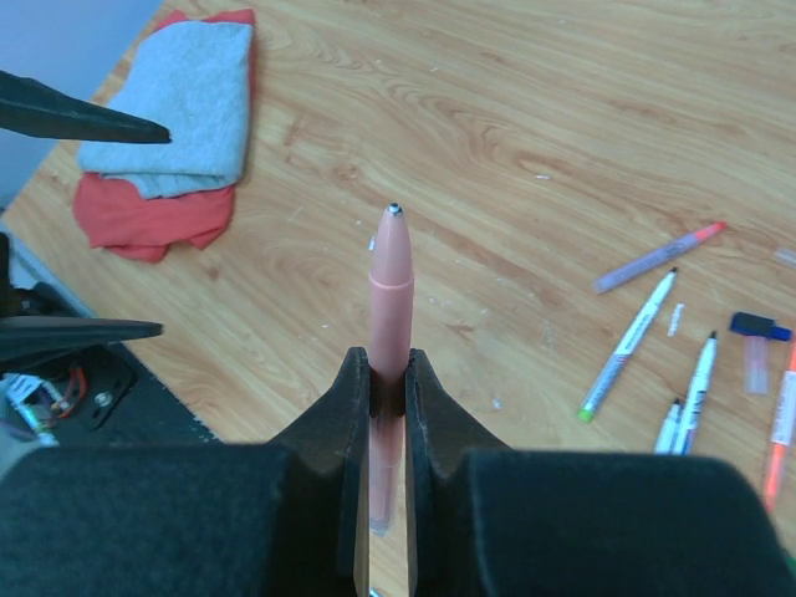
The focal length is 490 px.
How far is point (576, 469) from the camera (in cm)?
3.3
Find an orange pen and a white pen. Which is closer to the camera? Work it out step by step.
Orange pen: at (786, 411), depth ≈ 31.1 cm
White pen: at (644, 317), depth ≈ 35.2 cm
Compare the depths: 31.1 < 35.2
Closer: orange pen
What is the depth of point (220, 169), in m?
0.491
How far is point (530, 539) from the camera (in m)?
0.030
